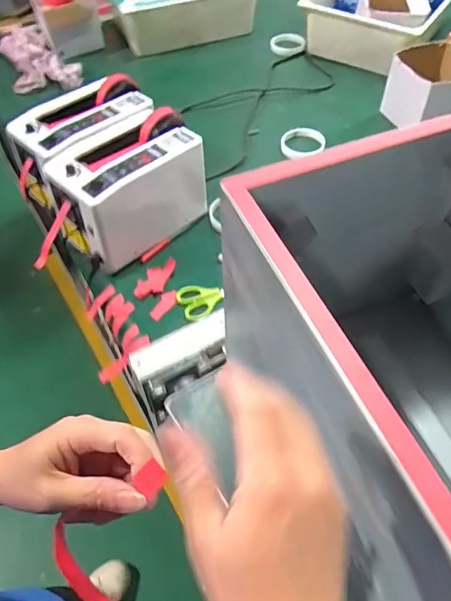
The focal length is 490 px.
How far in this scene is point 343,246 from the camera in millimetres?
667

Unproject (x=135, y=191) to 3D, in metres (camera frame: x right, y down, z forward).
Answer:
(-0.127, -0.154, 0.693)

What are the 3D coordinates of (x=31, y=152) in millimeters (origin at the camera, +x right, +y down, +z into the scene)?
(-295, -225, 745)

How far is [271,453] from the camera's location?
22.4 cm

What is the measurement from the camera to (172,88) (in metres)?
1.179

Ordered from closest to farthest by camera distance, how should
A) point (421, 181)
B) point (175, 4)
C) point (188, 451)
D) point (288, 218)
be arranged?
point (188, 451) → point (288, 218) → point (421, 181) → point (175, 4)

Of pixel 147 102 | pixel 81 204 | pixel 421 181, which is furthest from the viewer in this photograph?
pixel 147 102

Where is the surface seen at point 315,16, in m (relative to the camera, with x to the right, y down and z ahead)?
(0.203, -0.637, 1.101)

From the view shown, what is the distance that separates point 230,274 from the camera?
1.571 feet

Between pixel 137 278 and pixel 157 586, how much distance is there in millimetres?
731

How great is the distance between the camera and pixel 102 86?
839 millimetres

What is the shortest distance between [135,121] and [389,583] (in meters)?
0.689

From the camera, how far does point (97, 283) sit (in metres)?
0.785

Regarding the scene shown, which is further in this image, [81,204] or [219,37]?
[219,37]

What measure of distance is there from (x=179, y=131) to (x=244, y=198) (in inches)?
15.23

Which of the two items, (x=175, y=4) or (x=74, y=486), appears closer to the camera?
(x=74, y=486)

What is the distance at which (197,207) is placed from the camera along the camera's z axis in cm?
83.2

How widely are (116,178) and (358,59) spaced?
757 millimetres

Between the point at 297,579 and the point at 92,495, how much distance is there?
0.142m

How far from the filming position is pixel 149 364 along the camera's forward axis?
0.669 m

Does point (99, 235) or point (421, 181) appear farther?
point (99, 235)

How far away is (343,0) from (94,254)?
0.944 metres

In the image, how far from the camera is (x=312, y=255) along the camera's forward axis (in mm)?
686
